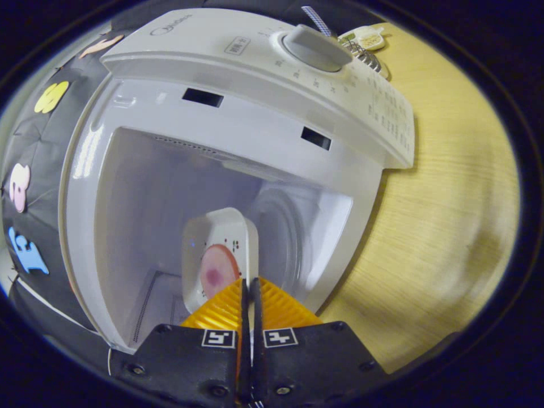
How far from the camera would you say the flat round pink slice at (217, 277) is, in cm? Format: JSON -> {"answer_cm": 17.8}
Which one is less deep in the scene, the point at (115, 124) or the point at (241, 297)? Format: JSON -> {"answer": "point at (115, 124)"}
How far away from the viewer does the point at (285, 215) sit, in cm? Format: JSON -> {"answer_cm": 22.0}
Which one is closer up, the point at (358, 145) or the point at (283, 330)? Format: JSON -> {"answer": "point at (283, 330)"}
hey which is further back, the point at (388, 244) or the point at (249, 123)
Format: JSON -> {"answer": "point at (388, 244)"}
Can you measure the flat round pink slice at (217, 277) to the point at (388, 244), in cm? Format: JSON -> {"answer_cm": 17.8}
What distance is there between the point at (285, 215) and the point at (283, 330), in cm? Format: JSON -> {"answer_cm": 16.5}
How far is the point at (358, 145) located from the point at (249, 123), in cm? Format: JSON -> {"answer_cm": 7.9}
